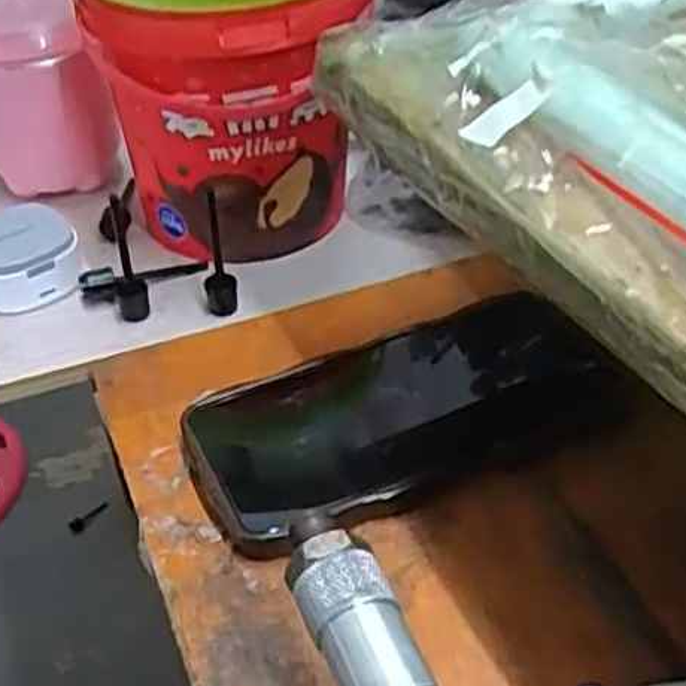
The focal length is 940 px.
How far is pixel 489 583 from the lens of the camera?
32.0cm

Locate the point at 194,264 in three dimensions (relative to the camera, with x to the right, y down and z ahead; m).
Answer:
(-0.073, -0.038, 0.461)

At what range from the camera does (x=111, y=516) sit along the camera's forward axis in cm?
125.7

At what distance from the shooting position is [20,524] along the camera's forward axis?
4.109 feet

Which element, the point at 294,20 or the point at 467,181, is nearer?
the point at 467,181

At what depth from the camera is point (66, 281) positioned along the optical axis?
449 millimetres

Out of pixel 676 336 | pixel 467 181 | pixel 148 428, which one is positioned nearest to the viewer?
pixel 676 336

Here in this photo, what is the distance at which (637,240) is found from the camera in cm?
23.0

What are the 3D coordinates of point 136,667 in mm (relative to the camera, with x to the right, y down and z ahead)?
(-249, 393, 1109)

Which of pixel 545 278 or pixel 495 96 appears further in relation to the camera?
pixel 495 96

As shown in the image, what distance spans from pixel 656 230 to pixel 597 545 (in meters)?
0.14

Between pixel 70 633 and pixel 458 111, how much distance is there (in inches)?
40.49

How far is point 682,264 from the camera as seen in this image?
0.22 meters

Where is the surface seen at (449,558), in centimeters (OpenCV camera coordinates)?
(3.7, 7.5, 32.9)

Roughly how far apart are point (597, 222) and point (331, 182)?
243 mm

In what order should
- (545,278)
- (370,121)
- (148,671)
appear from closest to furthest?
1. (545,278)
2. (370,121)
3. (148,671)

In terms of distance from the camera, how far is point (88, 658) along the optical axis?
1.11 m

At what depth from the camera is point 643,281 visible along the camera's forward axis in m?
0.22

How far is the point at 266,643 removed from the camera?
12.01 inches

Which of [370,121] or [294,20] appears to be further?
[294,20]

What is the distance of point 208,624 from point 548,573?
0.12 metres

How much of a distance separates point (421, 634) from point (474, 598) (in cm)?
2.3

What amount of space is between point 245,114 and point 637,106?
0.20 metres
